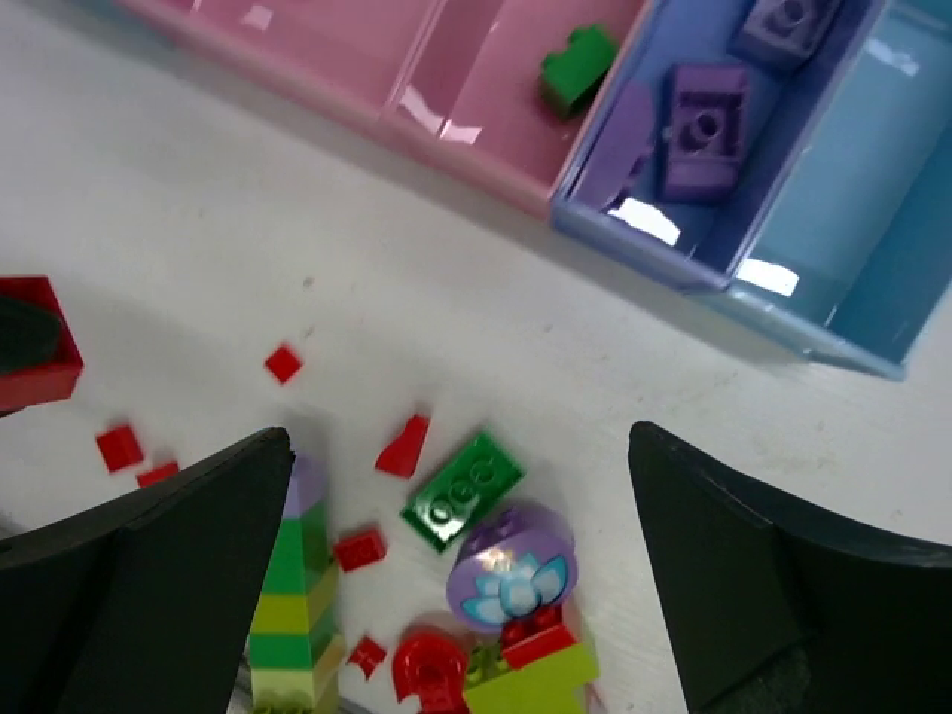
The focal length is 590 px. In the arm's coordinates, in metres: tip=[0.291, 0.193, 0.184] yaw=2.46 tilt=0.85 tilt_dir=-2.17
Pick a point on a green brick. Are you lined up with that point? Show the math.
Green brick: pixel (463, 491)
Spot straight below the gripper: (500, 389)
Gap right in the image ≈ -0.019 m
Gap up in the image ≈ -0.053 m
Image right, in the arm's axes = (cos(yaw), sin(yaw)) = (cos(2.46), sin(2.46)) = (-0.777, 0.630)
Image up, in the arm's axes = (-sin(yaw), cos(yaw)) = (-0.630, -0.777)
Move = gap right × image right + gap up × image up = -0.019 × (-0.777, 0.630) + (-0.053) × (-0.630, -0.777) = (0.048, 0.029) m
Goal = tip + move = (0.291, 0.193) + (0.048, 0.029) = (0.339, 0.222) m
Length of the move = √(0.048² + 0.029²) = 0.056 m
Lined up (within 0.02 m)? 0.056 ≥ 0.02, so no
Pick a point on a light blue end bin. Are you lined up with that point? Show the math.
Light blue end bin: pixel (876, 240)
Spot straight below the gripper: (500, 389)
Gap right in the image ≈ 0.182 m
Gap up in the image ≈ 0.072 m
Image right, in the arm's axes = (cos(yaw), sin(yaw)) = (cos(2.46), sin(2.46)) = (-0.777, 0.630)
Image up, in the arm's axes = (-sin(yaw), cos(yaw)) = (-0.630, -0.777)
Move = gap right × image right + gap up × image up = 0.182 × (-0.777, 0.630) + 0.072 × (-0.630, -0.777) = (-0.187, 0.059) m
Goal = tip + move = (0.291, 0.193) + (-0.187, 0.059) = (0.104, 0.252) m
Length of the move = √((-0.187)² + 0.059²) = 0.196 m
Lined up (within 0.02 m)? 0.196 ≥ 0.02, so no
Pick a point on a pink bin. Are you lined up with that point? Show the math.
Pink bin: pixel (491, 104)
Spot straight below the gripper: (500, 389)
Gap right in the image ≈ -0.002 m
Gap up in the image ≈ 0.144 m
Image right, in the arm's axes = (cos(yaw), sin(yaw)) = (cos(2.46), sin(2.46)) = (-0.777, 0.630)
Image up, in the arm's axes = (-sin(yaw), cos(yaw)) = (-0.630, -0.777)
Move = gap right × image right + gap up × image up = -0.002 × (-0.777, 0.630) + 0.144 × (-0.630, -0.777) = (-0.089, -0.113) m
Goal = tip + move = (0.291, 0.193) + (-0.089, -0.113) = (0.202, 0.080) m
Length of the move = √((-0.089)² + (-0.113)²) = 0.144 m
Lined up (within 0.02 m)? 0.144 ≥ 0.02, so no
